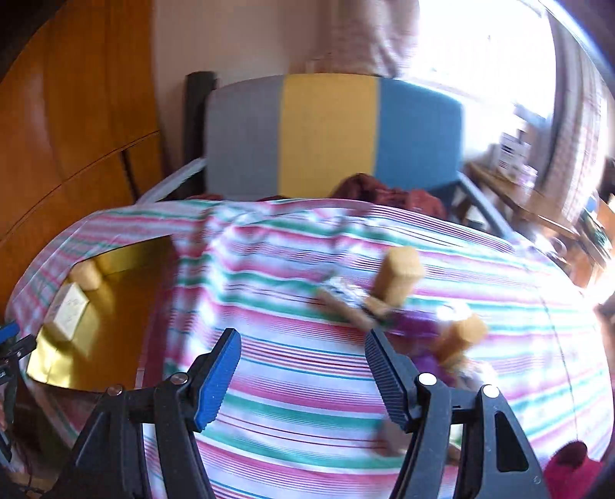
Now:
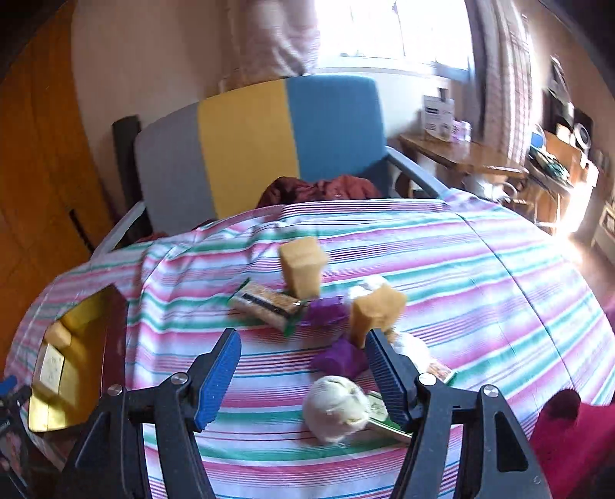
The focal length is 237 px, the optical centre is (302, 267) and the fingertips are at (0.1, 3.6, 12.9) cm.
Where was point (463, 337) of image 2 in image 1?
[511, 376]
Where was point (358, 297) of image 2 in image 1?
[455, 320]
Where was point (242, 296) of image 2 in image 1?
[329, 287]
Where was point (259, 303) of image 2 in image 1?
[348, 299]
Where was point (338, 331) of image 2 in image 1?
[418, 347]
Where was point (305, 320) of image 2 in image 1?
[399, 329]
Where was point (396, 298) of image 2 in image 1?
[482, 329]
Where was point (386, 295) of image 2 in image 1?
[477, 324]
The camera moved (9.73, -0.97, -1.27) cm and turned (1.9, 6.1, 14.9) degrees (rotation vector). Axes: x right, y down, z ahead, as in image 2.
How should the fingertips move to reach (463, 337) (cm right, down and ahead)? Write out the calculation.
Same point in image 1: (511, 376)
Lens distortion: too large to triangulate
Depth ≈ 24.9 cm
Right of the camera ≈ 21.3 cm
Down from the camera ≈ 9.2 cm
From the fingertips = (right, down, depth) − fingertips = (21.3, 9.2, 24.9) − (0.1, 3.6, 12.9) = (21.2, 5.6, 12.0) cm
Is that point where the fingertips would close? no
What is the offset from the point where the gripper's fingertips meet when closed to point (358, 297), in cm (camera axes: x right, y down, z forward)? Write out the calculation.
Same point in image 1: (455, 320)
Lens distortion: too large to triangulate
Depth ≈ 24.1 cm
Right of the camera = (x − centre x) × depth / focal length = (358 − 302) × 24.1 / 237 = 5.7 cm
Down from the camera = (y − centre y) × depth / focal length = (297 − 267) × 24.1 / 237 = 3.1 cm
From the fingertips = (right, down, depth) − fingertips = (5.7, 3.1, 24.1) − (0.1, 3.6, 12.9) = (5.6, -0.5, 11.2) cm
Is that point where the fingertips would close? no
